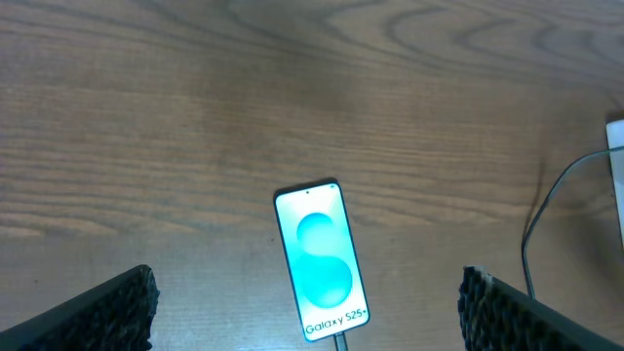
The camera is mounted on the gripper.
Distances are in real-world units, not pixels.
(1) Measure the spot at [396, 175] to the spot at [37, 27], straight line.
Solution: 40.0 centimetres.
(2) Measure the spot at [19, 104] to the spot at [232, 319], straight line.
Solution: 28.7 centimetres.
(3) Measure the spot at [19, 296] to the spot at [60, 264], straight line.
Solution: 3.9 centimetres.
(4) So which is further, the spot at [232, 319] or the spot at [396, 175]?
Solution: The spot at [396, 175].
